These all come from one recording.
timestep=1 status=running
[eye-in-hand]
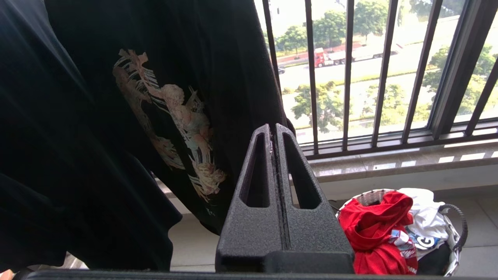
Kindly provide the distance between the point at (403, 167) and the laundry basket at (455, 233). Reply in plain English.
13.9 inches or so.
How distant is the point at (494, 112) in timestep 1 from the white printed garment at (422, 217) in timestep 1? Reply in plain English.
Just about 24.9 inches.
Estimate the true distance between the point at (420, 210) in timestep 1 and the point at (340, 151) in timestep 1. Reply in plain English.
Estimated: 15.5 inches.
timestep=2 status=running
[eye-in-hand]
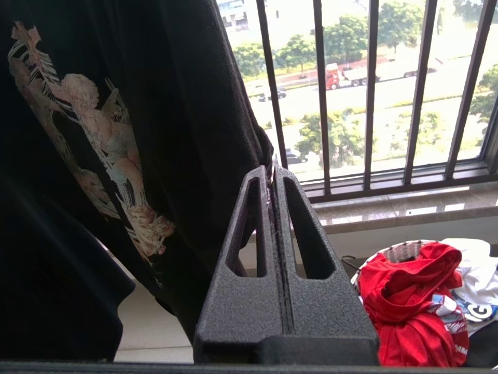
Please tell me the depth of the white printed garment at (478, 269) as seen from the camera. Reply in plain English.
Estimated at 32.3 inches.
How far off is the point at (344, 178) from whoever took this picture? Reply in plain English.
Approximately 45.7 inches.
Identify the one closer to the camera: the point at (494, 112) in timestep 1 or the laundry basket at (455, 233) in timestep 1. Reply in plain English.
The laundry basket at (455, 233) in timestep 1 sits closer.
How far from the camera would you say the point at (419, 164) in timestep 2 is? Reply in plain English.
I'd estimate 44.4 inches.
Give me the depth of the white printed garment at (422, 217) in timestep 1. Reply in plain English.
I'd estimate 32.6 inches.
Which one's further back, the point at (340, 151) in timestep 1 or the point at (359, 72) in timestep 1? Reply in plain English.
That would be the point at (340, 151) in timestep 1.
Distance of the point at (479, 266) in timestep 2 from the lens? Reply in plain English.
It's roughly 32.5 inches from the lens.
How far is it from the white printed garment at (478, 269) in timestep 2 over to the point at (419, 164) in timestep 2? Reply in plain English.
Close to 16.2 inches.
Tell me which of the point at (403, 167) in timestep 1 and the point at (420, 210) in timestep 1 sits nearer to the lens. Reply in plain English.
The point at (420, 210) in timestep 1.
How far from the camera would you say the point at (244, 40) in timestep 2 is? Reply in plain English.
About 33.2 inches.
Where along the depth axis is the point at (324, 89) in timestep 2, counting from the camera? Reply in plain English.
About 36.2 inches.
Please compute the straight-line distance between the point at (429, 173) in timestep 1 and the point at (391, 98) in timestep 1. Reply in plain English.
Best guess: 15.6 inches.
